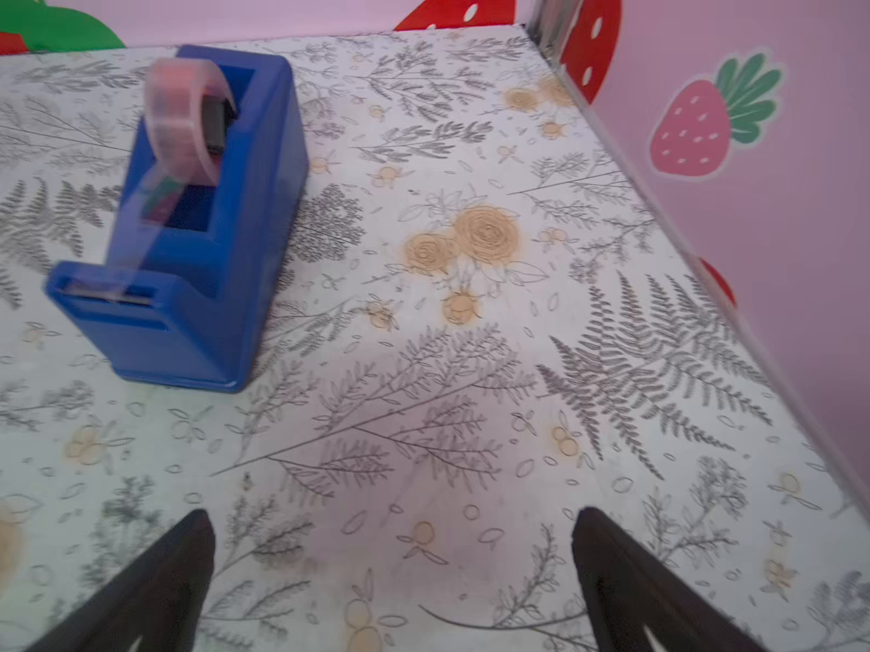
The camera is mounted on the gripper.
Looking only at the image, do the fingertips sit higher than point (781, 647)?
Yes.

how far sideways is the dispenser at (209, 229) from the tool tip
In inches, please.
Should be 3.1 inches left.

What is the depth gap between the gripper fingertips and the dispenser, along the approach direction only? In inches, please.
Approximately 3.7 inches.

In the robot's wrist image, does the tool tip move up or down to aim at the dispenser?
Direction: up.

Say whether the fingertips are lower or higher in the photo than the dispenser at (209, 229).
The fingertips are lower in the photo.

